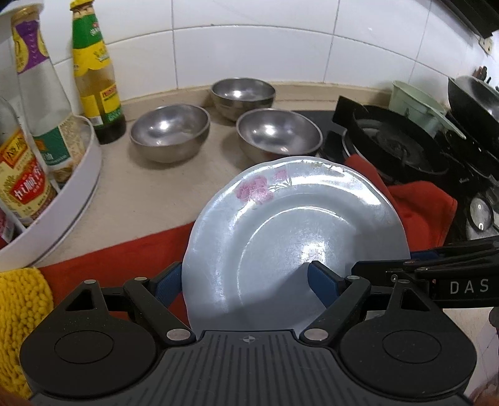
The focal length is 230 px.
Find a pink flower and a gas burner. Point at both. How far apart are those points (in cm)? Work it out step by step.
Pink flower: at (255, 190), depth ≈ 14.8 cm
Gas burner: at (399, 144), depth ≈ 34.9 cm
Offset in the image plane ≈ 29.4 cm
Depth offset = 34.9 − 14.8 = 20.1 cm
Straight-line distance = √(offset in the image plane² + depth offset²) = √(29.4² + 20.1²) = 35.6 cm
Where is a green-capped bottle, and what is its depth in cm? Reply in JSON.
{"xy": [97, 78], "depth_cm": 25.3}
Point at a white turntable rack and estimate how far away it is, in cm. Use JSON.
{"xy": [78, 194], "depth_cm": 23.0}
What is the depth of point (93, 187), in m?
0.27
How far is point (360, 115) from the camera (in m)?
0.36
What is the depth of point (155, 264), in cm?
22.2
